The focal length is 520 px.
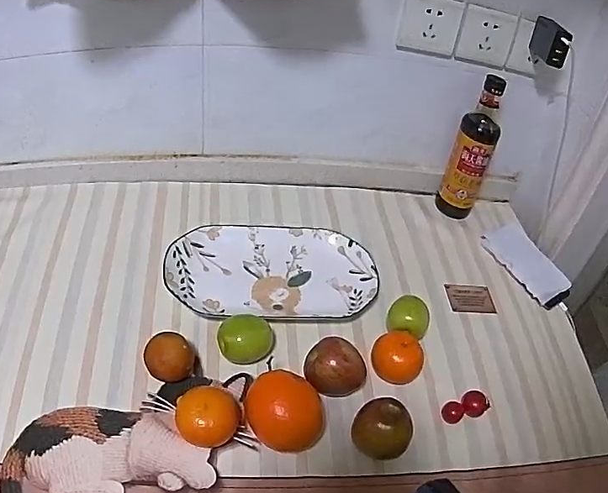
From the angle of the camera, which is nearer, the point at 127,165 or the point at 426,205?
the point at 127,165

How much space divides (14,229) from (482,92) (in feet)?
2.339

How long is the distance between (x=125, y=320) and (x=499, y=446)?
1.559 feet

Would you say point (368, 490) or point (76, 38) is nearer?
point (368, 490)

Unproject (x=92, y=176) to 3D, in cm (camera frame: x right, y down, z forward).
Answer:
(-32.4, -11.7, 75.4)

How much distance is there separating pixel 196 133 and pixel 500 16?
48.4cm

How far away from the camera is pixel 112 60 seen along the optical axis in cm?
63.8

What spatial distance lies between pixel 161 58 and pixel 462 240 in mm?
519

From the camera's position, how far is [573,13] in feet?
2.134

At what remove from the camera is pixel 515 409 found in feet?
1.932

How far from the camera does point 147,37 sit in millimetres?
625

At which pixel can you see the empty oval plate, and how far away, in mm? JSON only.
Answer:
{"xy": [193, 266], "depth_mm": 656}

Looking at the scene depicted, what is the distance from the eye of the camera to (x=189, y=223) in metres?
0.725

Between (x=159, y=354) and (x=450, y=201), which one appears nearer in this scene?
(x=159, y=354)

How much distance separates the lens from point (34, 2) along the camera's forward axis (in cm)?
55.0

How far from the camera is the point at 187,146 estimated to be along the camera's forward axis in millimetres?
762

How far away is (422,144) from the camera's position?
2.666ft

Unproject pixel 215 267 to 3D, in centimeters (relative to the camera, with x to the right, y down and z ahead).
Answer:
(-11.4, 2.7, 66.0)

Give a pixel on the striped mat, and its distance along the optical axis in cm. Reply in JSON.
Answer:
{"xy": [42, 283], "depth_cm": 60.8}
